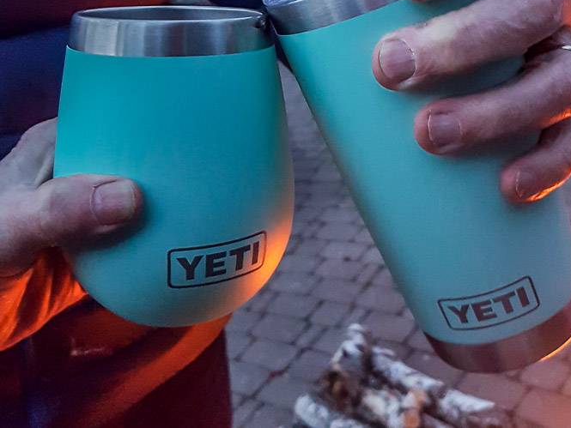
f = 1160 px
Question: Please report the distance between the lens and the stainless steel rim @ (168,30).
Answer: 17.1 inches.

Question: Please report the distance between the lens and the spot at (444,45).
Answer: 17.1 inches.

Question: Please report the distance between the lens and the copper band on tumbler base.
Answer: 19.0 inches.

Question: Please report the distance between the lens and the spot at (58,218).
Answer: 17.7 inches.

